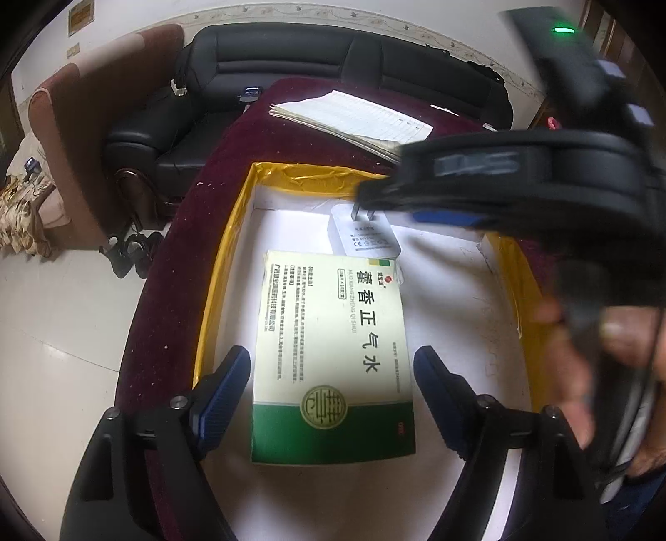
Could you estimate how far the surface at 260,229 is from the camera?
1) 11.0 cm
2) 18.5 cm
2
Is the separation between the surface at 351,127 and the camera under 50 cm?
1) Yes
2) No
1
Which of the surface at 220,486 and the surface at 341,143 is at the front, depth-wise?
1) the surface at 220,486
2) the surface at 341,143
1
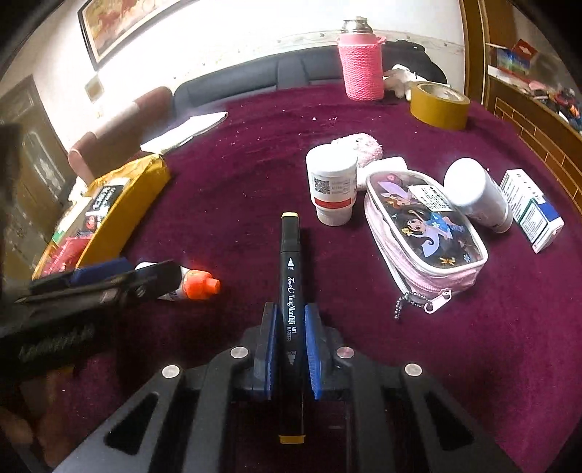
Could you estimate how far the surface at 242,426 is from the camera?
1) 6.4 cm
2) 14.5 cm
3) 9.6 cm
3
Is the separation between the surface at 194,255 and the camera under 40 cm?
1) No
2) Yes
2
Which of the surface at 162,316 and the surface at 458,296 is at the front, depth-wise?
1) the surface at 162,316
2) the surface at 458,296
2
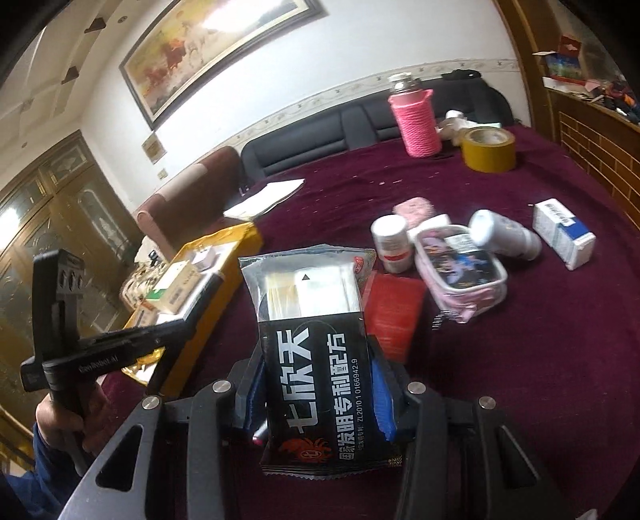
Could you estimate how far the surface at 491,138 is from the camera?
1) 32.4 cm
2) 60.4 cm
1
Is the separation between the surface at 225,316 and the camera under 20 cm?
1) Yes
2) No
2
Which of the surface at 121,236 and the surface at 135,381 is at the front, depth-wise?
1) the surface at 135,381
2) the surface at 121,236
1
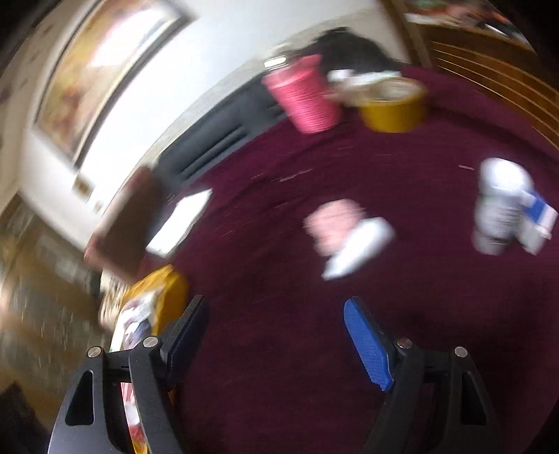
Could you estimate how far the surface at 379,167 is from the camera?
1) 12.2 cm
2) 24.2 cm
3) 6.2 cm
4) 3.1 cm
2
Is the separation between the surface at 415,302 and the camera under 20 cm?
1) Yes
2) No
1
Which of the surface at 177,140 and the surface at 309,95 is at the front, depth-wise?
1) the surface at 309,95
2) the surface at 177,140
1
